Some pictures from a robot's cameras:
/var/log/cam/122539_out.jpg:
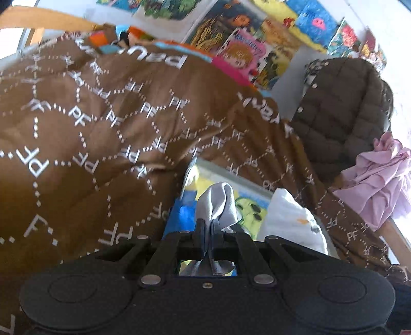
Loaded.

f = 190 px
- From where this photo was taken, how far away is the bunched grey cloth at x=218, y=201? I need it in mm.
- 153 millimeters
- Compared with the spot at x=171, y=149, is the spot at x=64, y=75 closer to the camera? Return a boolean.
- True
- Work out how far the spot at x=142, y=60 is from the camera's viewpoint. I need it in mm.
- 395 millimeters
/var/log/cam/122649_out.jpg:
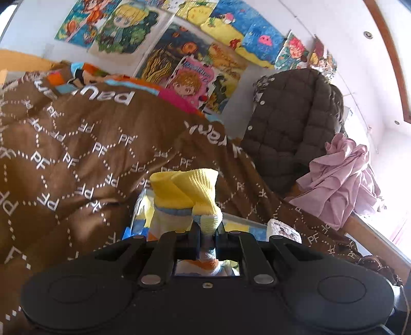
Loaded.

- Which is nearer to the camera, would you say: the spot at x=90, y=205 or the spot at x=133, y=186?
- The spot at x=90, y=205
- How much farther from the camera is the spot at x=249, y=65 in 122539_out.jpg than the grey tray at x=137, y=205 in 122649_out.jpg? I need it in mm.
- 545 millimeters
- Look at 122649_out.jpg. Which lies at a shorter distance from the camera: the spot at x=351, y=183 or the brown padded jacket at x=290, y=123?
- The spot at x=351, y=183
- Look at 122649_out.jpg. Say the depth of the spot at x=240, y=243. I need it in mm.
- 93 millimeters
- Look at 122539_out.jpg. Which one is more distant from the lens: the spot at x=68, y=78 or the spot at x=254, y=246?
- The spot at x=68, y=78
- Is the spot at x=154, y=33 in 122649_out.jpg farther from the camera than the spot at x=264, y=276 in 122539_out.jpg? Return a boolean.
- True
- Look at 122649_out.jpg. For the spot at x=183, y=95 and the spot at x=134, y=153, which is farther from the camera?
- The spot at x=183, y=95
